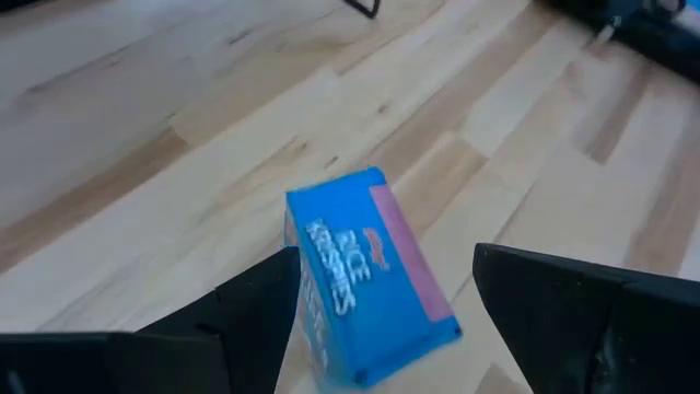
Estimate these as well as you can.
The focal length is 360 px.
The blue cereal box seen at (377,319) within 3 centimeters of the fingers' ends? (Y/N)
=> Y.
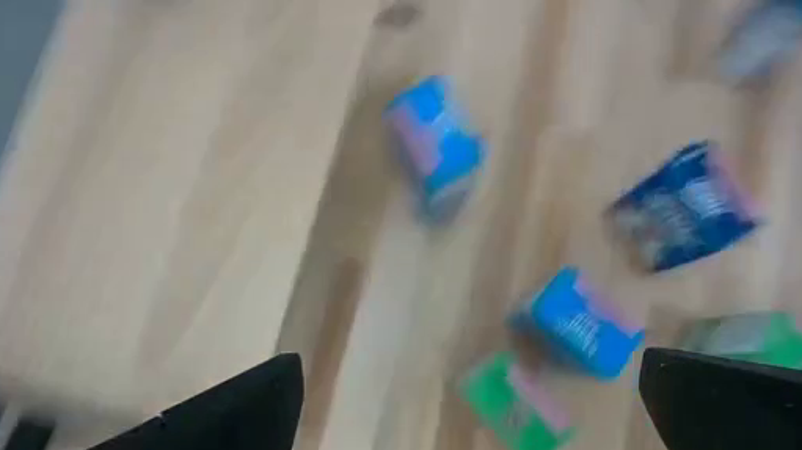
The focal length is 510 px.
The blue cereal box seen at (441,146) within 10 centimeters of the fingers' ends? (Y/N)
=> N.
